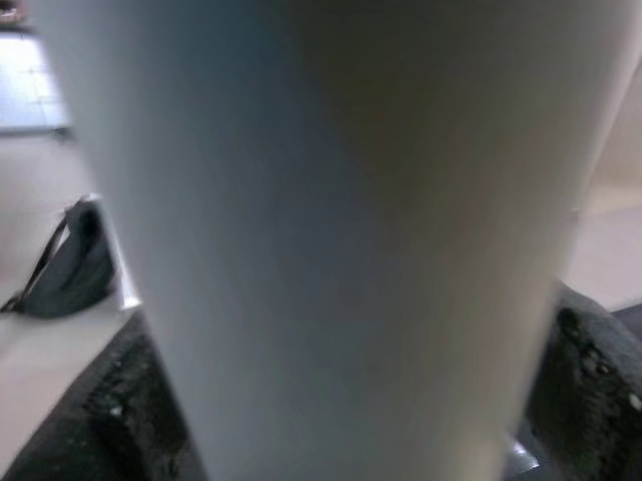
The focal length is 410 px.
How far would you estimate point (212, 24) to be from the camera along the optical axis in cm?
4.4

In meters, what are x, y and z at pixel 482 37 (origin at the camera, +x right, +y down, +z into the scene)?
(0.017, -0.021, 0.042)

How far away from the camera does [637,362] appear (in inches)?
2.12

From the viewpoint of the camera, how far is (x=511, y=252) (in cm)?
5.0

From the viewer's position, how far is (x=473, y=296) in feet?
0.17

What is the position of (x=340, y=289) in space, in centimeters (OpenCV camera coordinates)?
(0.3, 0.7, 5.2)

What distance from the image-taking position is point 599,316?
0.06 metres

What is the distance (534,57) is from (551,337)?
4.4 cm

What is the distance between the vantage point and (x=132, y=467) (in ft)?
0.20

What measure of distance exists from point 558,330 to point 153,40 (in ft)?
0.22

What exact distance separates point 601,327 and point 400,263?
3.2 cm

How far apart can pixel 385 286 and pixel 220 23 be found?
3.6cm

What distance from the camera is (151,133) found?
4.7cm

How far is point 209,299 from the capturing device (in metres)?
0.06

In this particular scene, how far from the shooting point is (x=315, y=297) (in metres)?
0.05

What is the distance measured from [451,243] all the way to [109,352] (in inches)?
2.13

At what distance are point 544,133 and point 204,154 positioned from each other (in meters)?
0.04

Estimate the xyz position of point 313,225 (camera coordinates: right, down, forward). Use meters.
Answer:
(-0.001, -0.001, 0.049)
